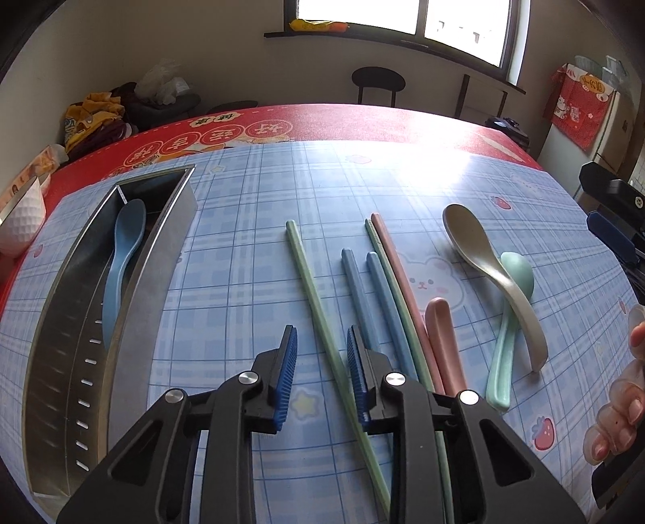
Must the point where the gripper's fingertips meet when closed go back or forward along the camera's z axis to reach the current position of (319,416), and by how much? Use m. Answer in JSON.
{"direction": "back", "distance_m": 0.024}

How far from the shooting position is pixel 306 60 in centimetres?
80.8

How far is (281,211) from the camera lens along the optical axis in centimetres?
19.8

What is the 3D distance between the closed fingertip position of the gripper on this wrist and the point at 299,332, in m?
0.012

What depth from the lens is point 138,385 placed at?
9.5 cm

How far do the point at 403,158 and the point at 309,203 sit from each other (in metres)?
0.152

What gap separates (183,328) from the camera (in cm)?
13.1

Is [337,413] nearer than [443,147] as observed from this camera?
Yes

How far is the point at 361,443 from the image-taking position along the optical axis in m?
0.096

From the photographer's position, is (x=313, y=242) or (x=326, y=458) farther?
(x=313, y=242)

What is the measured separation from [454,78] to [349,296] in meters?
1.442

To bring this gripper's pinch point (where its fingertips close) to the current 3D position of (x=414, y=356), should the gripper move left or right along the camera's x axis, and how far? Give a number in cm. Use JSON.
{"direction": "right", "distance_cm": 5.1}

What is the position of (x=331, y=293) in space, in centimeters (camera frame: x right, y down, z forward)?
(0.7, 1.5, 15.1)

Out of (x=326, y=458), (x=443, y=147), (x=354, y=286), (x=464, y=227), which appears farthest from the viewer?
(x=443, y=147)

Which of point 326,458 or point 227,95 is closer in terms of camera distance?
point 326,458

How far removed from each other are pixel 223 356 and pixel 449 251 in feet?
0.576

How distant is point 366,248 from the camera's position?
0.575 ft

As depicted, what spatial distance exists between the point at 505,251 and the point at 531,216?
0.116 metres

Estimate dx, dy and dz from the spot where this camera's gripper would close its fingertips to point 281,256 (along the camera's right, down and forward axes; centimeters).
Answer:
(-2.7, -4.3, 3.8)

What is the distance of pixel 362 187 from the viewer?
8.81 inches

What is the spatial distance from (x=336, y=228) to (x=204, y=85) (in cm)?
113.4

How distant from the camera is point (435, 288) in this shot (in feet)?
0.511

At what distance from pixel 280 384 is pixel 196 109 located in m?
1.251

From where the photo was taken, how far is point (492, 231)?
0.649ft

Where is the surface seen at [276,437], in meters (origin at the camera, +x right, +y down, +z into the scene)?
(-0.021, 0.081, 0.098)

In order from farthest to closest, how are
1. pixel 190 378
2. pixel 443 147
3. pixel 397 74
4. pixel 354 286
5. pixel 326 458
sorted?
pixel 397 74 → pixel 443 147 → pixel 354 286 → pixel 190 378 → pixel 326 458

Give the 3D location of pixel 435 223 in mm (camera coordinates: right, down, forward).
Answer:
(100, -38, 197)
